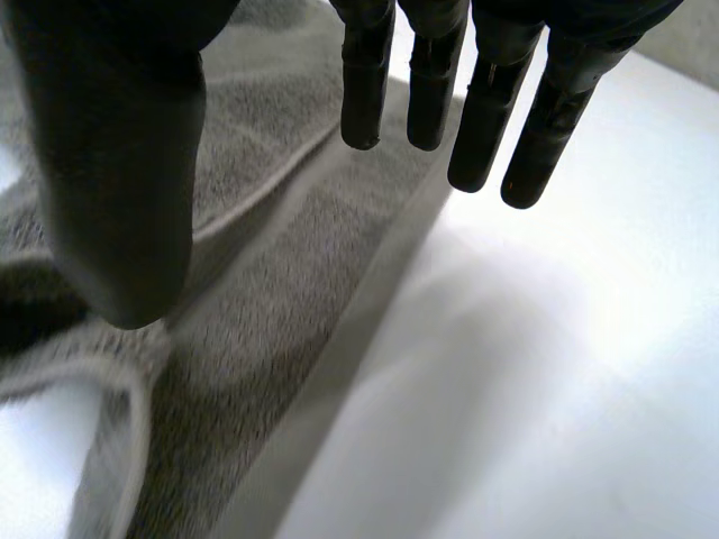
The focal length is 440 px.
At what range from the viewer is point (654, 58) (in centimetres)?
60.8

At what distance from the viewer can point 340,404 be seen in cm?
26.1

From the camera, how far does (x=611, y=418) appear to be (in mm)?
285

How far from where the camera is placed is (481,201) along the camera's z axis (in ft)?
1.207

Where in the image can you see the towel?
(260,282)
